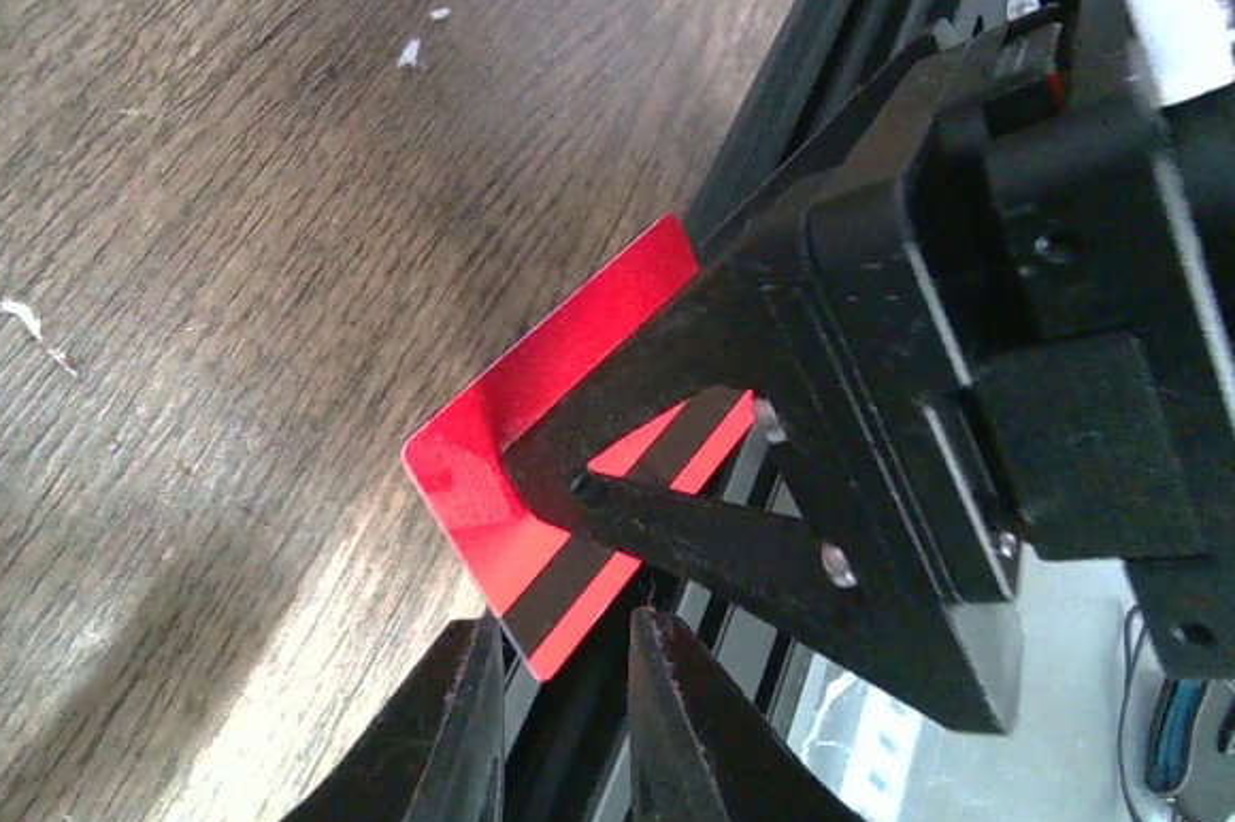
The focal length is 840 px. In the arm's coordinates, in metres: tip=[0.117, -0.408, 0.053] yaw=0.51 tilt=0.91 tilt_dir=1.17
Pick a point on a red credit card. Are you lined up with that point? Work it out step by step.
Red credit card: pixel (546, 580)
Going straight down, the gripper lands at: (359, 608)
Gap right in the image ≈ 0.038 m
Gap up in the image ≈ 0.000 m
Image right, in the arm's axes = (cos(yaw), sin(yaw)) = (cos(0.51), sin(0.51)) = (0.873, 0.488)
Image up, in the arm's axes = (-sin(yaw), cos(yaw)) = (-0.488, 0.873)
Move = gap right × image right + gap up × image up = 0.038 × (0.873, 0.488) + 0.000 × (-0.488, 0.873) = (0.033, 0.019) m
Goal = tip + move = (0.117, -0.408) + (0.033, 0.019) = (0.150, -0.389) m
Distance to move = √(0.033² + 0.019²) = 0.038 m
Lined up (within 0.02 m)? 0.038 ≥ 0.02, so no
